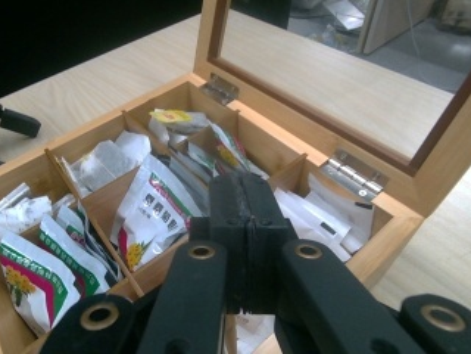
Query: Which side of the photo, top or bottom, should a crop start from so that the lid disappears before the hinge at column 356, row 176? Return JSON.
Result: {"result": "top"}
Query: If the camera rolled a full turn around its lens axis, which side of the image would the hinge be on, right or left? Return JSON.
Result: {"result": "right"}
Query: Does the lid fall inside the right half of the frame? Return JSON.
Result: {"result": "yes"}
